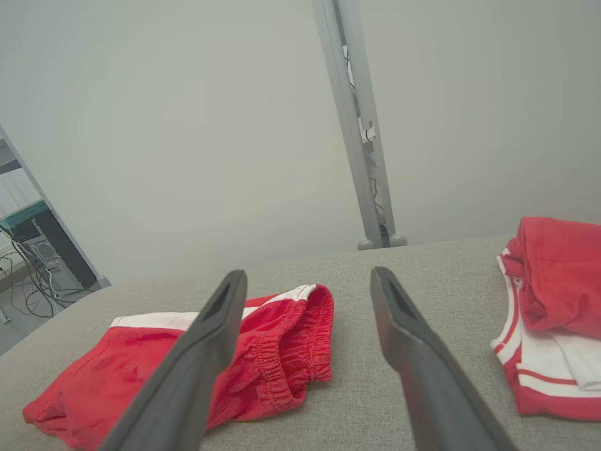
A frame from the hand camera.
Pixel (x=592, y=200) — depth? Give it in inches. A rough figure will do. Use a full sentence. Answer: Pixel (x=592, y=200) is at a depth of 22 inches.
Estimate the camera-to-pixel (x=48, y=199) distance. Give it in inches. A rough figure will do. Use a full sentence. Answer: From where the picture was taken, pixel (x=48, y=199) is about 39 inches away.
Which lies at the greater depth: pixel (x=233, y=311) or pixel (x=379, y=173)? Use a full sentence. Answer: Comparing how far pixel (x=233, y=311) and pixel (x=379, y=173) are from the camera, the farther is pixel (x=379, y=173).
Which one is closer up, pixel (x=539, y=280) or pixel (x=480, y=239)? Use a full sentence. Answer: In this photo, of pixel (x=539, y=280) and pixel (x=480, y=239), the one closer to the camera is pixel (x=539, y=280).
